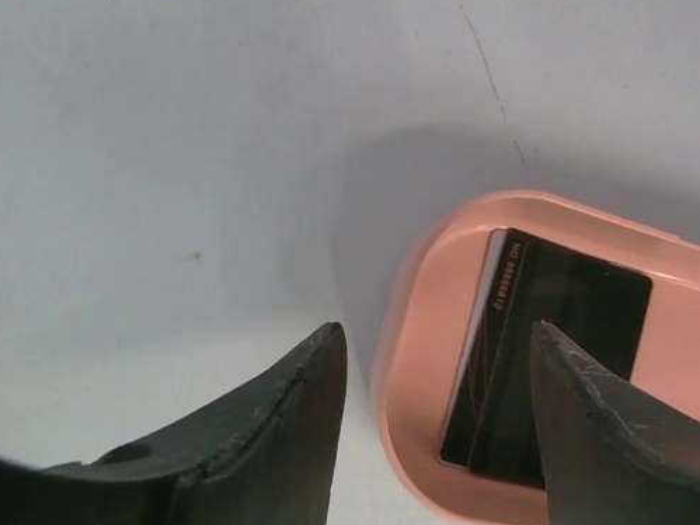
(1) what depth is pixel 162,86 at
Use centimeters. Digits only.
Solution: 21.0
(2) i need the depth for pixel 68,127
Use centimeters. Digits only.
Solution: 20.7
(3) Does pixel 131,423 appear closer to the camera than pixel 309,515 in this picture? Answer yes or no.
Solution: No.
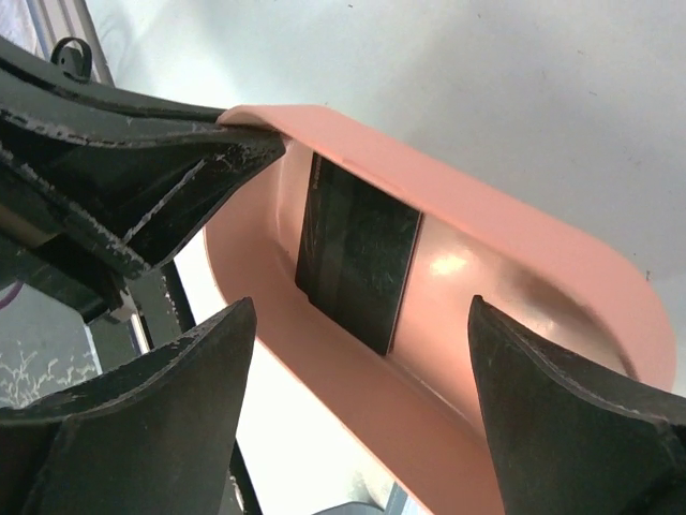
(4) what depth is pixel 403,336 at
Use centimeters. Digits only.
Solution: 19.8
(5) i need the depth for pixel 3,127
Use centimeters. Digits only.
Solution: 13.1
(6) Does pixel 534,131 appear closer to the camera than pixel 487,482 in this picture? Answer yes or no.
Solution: No.
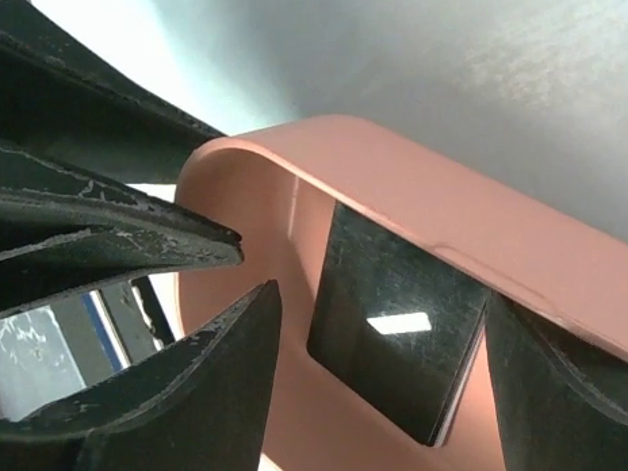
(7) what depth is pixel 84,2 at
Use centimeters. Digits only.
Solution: 25.0
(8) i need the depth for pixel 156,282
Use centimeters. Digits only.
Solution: 29.4
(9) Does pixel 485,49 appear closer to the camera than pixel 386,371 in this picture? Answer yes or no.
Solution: Yes.
